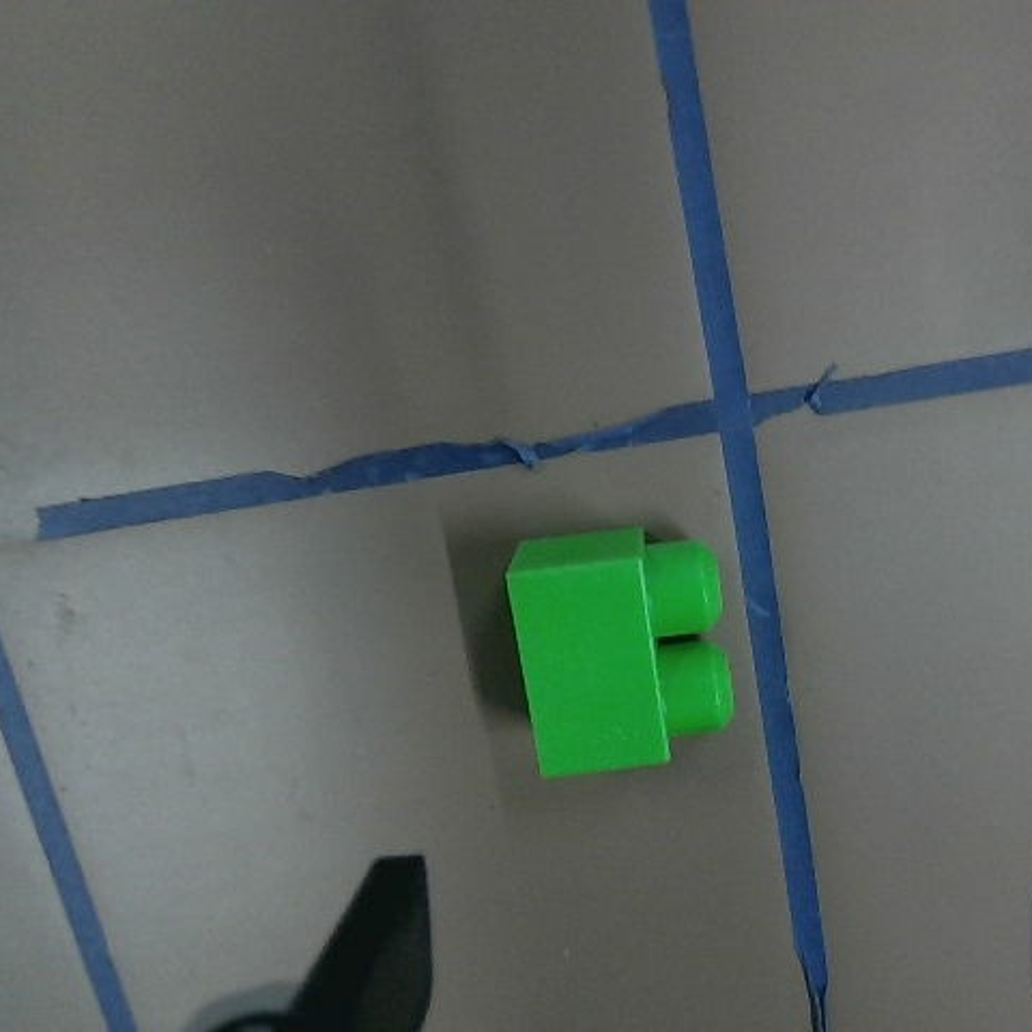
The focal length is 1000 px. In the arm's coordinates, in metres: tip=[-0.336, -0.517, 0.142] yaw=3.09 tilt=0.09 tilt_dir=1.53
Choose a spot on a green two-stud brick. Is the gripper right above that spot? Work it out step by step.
Green two-stud brick: pixel (600, 654)
Spot straight below the gripper: (696, 635)
Gap right in the image ≈ -0.026 m
Gap up in the image ≈ -0.002 m
Image right, in the arm's axes = (cos(yaw), sin(yaw)) = (cos(3.09), sin(3.09)) = (-0.999, 0.052)
Image up, in the arm's axes = (-sin(yaw), cos(yaw)) = (-0.052, -0.999)
Move = gap right × image right + gap up × image up = -0.026 × (-0.999, 0.052) + (-0.002) × (-0.052, -0.999) = (0.026, 0.001) m
New position = tip + move = (-0.336, -0.517) + (0.026, 0.001) = (-0.310, -0.516) m
Length of the move = √(0.026² + 0.001²) = 0.026 m
Lined up (within 0.02 m)? 0.026 ≥ 0.02, so no
